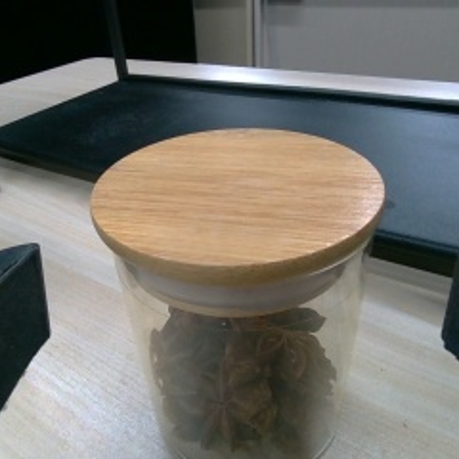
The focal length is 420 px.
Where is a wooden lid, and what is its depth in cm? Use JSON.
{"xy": [234, 205], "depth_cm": 8.8}
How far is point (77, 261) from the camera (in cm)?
21.9
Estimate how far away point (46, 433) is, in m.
0.140
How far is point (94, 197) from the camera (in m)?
0.096
